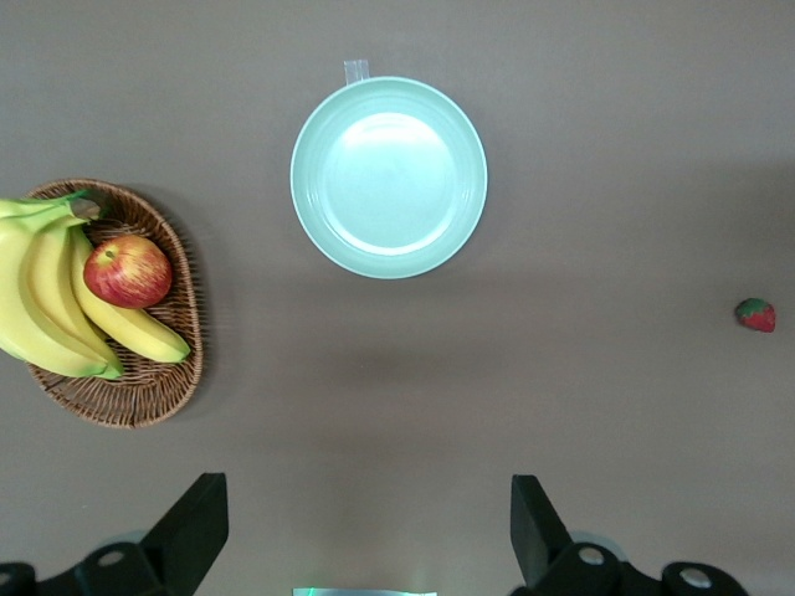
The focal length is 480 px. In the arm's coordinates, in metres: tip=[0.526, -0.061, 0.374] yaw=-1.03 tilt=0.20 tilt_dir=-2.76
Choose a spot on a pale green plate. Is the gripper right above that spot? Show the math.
Pale green plate: at (389, 175)
Going straight down, the gripper lands at: (401, 265)
Gap right in the image ≈ -0.012 m
Gap up in the image ≈ 0.091 m
Image right, in the arm's axes = (cos(yaw), sin(yaw)) = (cos(-1.03), sin(-1.03)) = (0.515, -0.857)
Image up, in the arm's axes = (-sin(yaw), cos(yaw)) = (0.857, 0.515)
Move = gap right * image right + gap up * image up = -0.012 * (0.515, -0.857) + 0.091 * (0.857, 0.515) = (0.072, 0.057) m
Target = tip + move = (0.526, -0.061) + (0.072, 0.057) = (0.598, -0.004) m
Distance to move = sqrt(0.072^2 + 0.057^2) = 0.092 m
Lined up (within 0.02 m)? 0.092 >= 0.02, so no
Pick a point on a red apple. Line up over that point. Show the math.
Red apple: at (128, 270)
Going straight down, the gripper lands at: (401, 265)
Gap right in the image ≈ -0.266 m
Gap up in the image ≈ 0.010 m
Image right, in the arm's axes = (cos(yaw), sin(yaw)) = (cos(-1.03), sin(-1.03)) = (0.515, -0.857)
Image up, in the arm's axes = (-sin(yaw), cos(yaw)) = (0.857, 0.515)
Move = gap right * image right + gap up * image up = -0.266 * (0.515, -0.857) + 0.010 * (0.857, 0.515) = (-0.128, 0.233) m
Target = tip + move = (0.526, -0.061) + (-0.128, 0.233) = (0.398, 0.172) m
Distance to move = sqrt((-0.128)^2 + 0.233^2) = 0.266 m
Lined up already (within 0.02 m)? 0.266 >= 0.02, so no
